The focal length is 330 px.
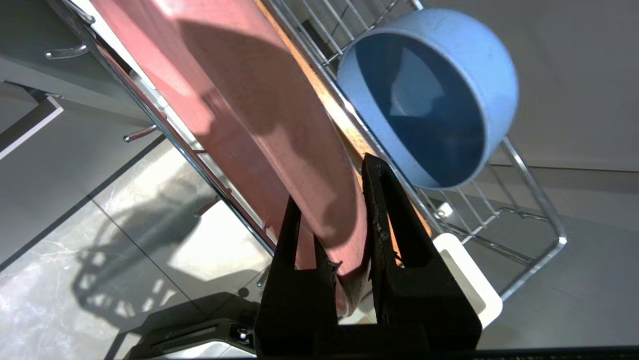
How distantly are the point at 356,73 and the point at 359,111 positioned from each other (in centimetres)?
3.0

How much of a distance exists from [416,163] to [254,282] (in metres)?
0.541

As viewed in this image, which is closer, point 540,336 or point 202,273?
point 540,336

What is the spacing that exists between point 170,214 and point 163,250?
7.7 cm

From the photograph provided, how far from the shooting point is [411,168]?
0.884ft

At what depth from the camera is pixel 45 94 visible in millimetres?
327

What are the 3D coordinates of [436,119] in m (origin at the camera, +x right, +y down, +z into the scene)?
(0.091, -0.050, 0.254)

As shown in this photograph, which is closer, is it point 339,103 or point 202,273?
point 339,103

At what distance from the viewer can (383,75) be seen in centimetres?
26.3

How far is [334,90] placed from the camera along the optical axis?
25.5 cm

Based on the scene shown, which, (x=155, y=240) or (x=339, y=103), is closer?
(x=339, y=103)

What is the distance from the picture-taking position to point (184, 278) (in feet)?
2.250

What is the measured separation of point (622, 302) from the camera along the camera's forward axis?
0.675 ft

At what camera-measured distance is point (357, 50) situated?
25.1 cm

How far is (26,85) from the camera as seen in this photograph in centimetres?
30.2

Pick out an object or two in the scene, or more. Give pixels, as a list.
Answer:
- blue bowl [434, 94]
- pink plate [259, 115]

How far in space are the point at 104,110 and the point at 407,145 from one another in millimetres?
409

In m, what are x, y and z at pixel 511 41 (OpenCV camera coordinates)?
(0.163, -0.120, 0.273)
